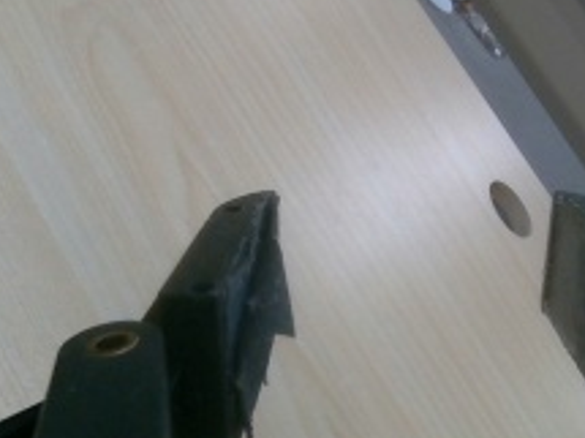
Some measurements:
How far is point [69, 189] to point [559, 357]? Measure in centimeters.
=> approximately 32.9 cm
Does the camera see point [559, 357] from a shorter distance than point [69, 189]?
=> no
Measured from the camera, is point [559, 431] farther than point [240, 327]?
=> yes
